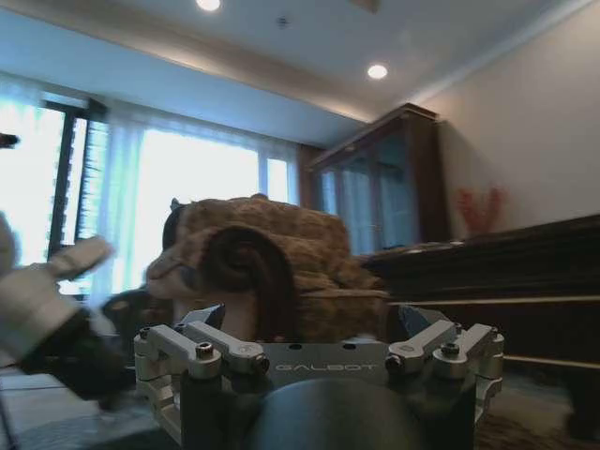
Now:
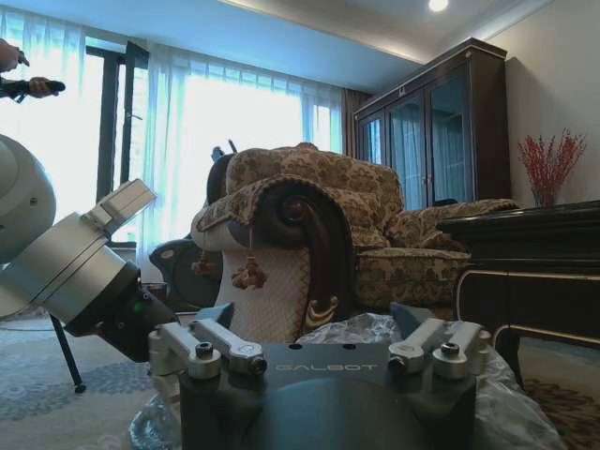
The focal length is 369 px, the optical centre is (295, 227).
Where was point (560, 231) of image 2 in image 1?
[450, 263]
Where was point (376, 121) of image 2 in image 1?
[329, 173]
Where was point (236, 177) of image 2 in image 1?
[189, 226]
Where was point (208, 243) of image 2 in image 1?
[160, 290]
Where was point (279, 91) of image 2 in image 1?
[237, 146]
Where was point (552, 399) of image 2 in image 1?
[487, 427]
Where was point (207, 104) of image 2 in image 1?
[166, 157]
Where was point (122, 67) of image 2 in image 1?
[80, 121]
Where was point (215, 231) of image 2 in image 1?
[166, 277]
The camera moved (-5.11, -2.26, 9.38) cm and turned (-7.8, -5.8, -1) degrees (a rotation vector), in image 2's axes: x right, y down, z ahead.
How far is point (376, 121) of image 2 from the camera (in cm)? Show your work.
Match in image 1: (329, 173)
Lens distortion: small
With the camera's turn undone = (329, 173) rotated by (7.8, 5.8, 1) degrees = (370, 120)
Parallax in x = 370 - 376 = -6 px, too small to triangulate
Estimated depth ≈ 390.5 cm
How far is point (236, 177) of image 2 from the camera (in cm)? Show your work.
Match in image 1: (189, 226)
Lens distortion: small
With the camera's turn undone = (189, 226) rotated by (7.8, 5.8, 1) degrees = (228, 175)
Parallax in x = 228 - 236 = -8 px, too small to triangulate
Estimated depth ≈ 167.9 cm
